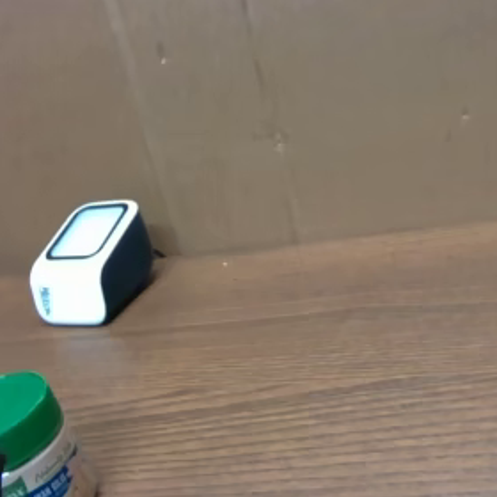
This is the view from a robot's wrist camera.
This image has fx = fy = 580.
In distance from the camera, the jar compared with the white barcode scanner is closer.
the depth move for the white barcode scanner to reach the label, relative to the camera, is closer
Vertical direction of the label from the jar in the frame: down
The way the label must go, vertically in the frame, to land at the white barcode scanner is up.
